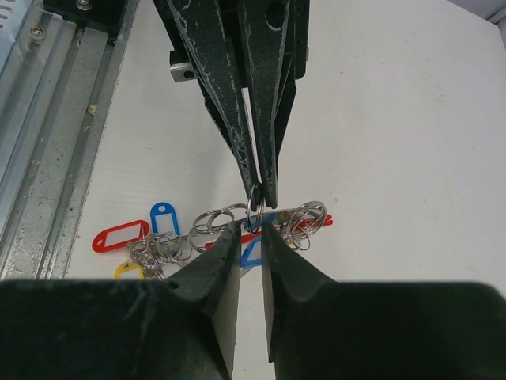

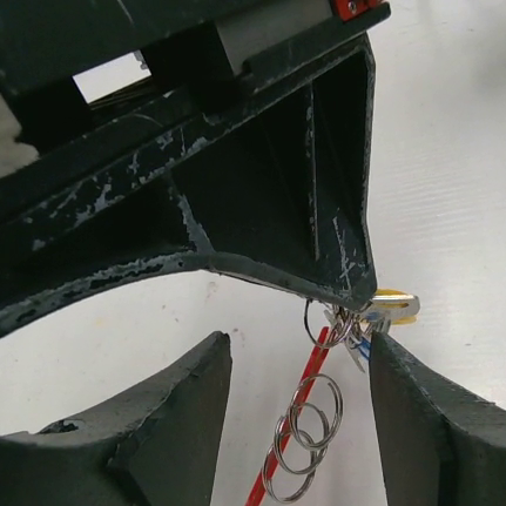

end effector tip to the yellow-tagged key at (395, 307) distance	4.0 centimetres.
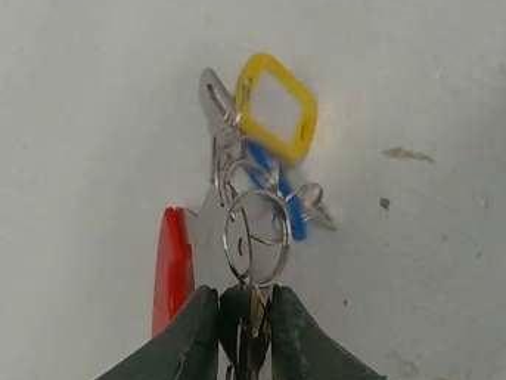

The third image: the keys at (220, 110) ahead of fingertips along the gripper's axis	7.7 centimetres.
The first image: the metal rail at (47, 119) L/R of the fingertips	Left.
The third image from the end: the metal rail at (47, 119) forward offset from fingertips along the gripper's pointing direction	13.9 centimetres.
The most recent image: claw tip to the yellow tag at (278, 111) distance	7.1 centimetres.
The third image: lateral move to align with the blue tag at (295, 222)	1.5 centimetres to the right.
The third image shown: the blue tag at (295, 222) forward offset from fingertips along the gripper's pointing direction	4.3 centimetres.
